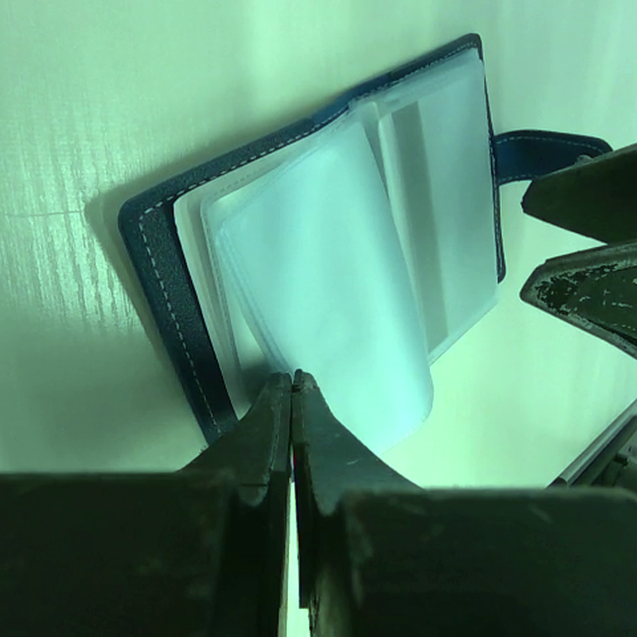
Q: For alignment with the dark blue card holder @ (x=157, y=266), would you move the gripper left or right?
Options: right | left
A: left
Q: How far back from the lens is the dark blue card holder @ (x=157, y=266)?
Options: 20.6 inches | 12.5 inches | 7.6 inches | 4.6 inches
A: 4.6 inches
